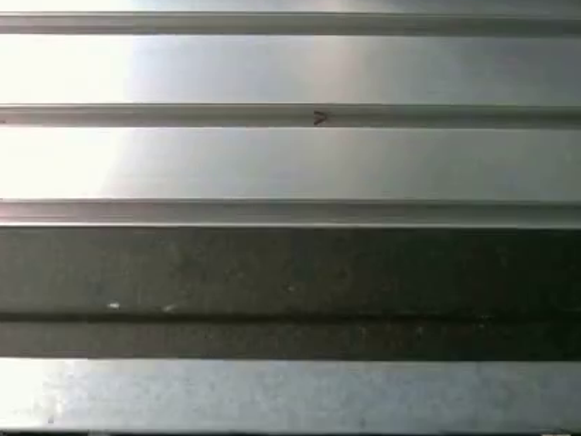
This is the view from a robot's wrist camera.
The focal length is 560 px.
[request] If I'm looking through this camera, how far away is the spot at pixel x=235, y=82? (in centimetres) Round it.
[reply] 24 centimetres from the camera.
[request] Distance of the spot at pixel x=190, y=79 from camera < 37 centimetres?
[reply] Yes
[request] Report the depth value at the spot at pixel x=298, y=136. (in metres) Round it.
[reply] About 0.23 metres.
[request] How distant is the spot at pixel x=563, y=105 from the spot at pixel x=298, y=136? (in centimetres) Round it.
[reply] Close to 11 centimetres.
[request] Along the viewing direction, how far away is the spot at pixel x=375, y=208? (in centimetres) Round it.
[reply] 23 centimetres or so.
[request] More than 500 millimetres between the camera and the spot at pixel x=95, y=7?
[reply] No
